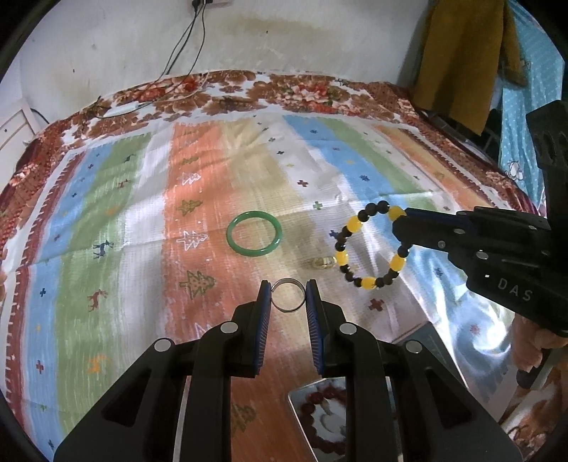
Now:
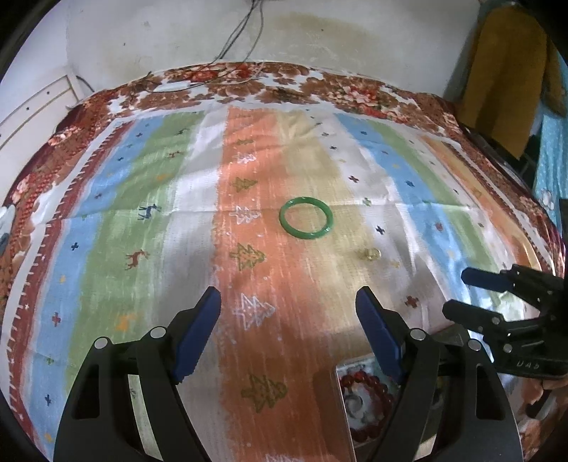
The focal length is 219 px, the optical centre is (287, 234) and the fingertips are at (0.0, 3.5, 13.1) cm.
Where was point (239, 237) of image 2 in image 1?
[188, 264]
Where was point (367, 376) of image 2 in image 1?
[337, 391]
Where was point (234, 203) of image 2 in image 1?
[180, 229]
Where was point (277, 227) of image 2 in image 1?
[225, 248]
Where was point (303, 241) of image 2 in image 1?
[253, 258]
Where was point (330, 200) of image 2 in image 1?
[278, 211]
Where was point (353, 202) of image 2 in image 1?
[302, 208]
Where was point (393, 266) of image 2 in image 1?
[352, 270]
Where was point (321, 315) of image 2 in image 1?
[277, 335]
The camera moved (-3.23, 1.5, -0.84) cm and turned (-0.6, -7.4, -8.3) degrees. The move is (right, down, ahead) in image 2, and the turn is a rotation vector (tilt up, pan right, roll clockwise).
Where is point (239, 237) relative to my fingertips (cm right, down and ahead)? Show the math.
In image 1: (188, 264)
Lens distortion: too large to triangulate
Depth ≈ 26.8 cm
Right of the camera = (x − centre x) × depth / focal length = (239 − 287) × 26.8 / 219 = -5.9 cm
Down from the camera = (y − centre y) × depth / focal length = (237 − 234) × 26.8 / 219 = 0.4 cm
Offset = (right, down, depth) − fingertips = (-5.9, 0.4, 26.8) − (0.0, 3.5, 13.1) = (-5.9, -3.1, 13.7) cm
Is that point where the fingertips would close? no
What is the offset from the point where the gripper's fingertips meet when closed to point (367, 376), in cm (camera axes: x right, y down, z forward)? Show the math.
In image 1: (337, 391)
Lens distortion: too large to triangulate
Depth ≈ 17.2 cm
Right of the camera ≈ 7.9 cm
Down from the camera ≈ 14.0 cm
Offset = (right, down, depth) − fingertips = (7.9, 14.0, 17.2) − (0.0, 3.5, 13.1) = (7.9, 10.5, 4.1) cm
Is that point where the fingertips would close? no
